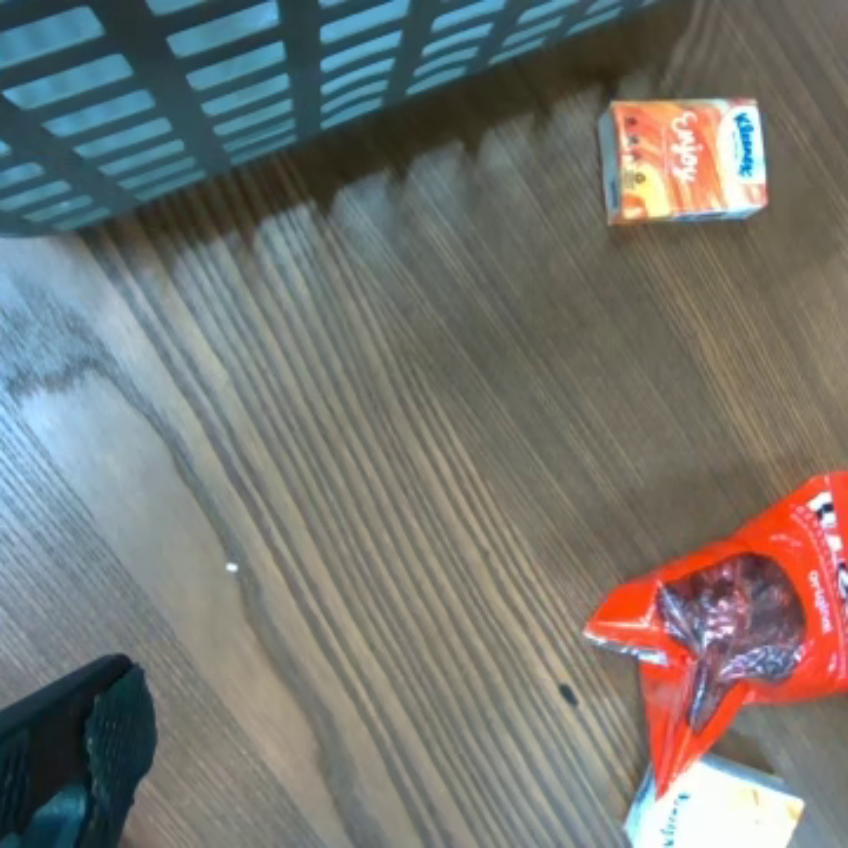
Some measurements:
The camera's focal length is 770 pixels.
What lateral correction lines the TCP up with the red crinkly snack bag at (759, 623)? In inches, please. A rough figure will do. 4 in to the right
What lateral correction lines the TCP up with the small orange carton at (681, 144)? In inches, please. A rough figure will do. 3 in to the right
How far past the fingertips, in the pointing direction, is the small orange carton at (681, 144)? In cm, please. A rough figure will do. 30 cm
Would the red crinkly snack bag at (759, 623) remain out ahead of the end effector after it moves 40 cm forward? no
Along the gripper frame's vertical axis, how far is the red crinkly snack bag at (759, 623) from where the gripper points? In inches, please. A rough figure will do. 6 in down
